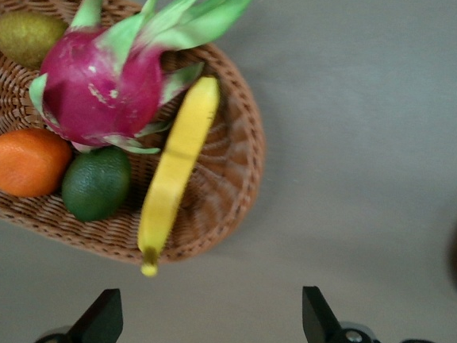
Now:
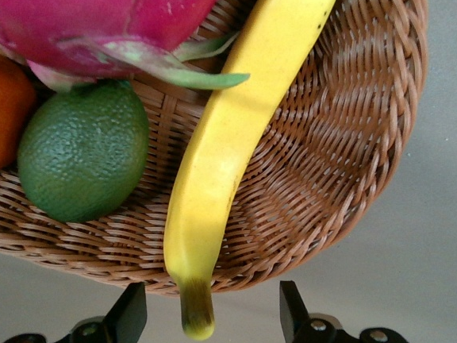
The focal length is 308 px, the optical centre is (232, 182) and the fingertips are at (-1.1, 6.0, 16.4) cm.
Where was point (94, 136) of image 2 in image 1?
[100, 174]
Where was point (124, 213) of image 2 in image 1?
[118, 218]
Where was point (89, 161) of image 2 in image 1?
[97, 186]
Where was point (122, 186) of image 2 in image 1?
[115, 199]
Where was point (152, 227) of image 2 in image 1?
[134, 226]
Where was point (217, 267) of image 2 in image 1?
[168, 246]
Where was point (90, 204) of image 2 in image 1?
[98, 209]
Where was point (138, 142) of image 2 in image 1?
[123, 176]
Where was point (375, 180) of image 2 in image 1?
[248, 193]
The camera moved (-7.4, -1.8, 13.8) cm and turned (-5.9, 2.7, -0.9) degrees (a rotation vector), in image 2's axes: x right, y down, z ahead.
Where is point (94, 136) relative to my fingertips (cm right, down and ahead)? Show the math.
Same point in image 1: (100, 174)
Lens distortion: small, but the parallax is too slight for a reliable depth
Estimated depth ≈ 14.6 cm
Right of the camera = (x - centre x) * depth / focal length = (94 - 232) * 14.6 / 308 = -6.5 cm
Down from the camera = (y - centre y) * depth / focal length = (136 - 182) * 14.6 / 308 = -2.2 cm
From the fingertips = (right, down, depth) - fingertips = (-6.5, -2.2, 14.6) - (-1.1, 6.0, 16.4) = (-5.4, -8.2, -1.8) cm
Would the fingertips close on that exact spot? no
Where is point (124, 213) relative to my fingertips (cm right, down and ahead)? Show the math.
Same point in image 1: (118, 218)
Lens distortion: small
With the camera's turn undone = (118, 218) rotated by (5.9, -2.7, 0.9) degrees = (102, 185)
Shift in y = 185 - 213 = -28 px
Pixels from centre = 185 - 182 = 3 px
Depth = (focal length * move down - pixels from centre * move ahead) / shift = (308 * (-1.8) - 3 * 13.8) / (-28) = (-554.4 - 41.4) / (-28) = -595.8 / (-28) = 21.3 cm
Right of the camera = (x - centre x) * depth / focal length = (124 - 232) * 21.3 / 308 = -7.5 cm
Down from the camera = (y - centre y) * depth / focal length = (213 - 182) * 21.3 / 308 = 2.1 cm
From the fingertips = (right, down, depth) - fingertips = (-7.5, 2.1, 21.3) - (-1.1, 6.0, 16.4) = (-6.4, -3.9, 4.9) cm
Would the fingertips close on that exact spot? no
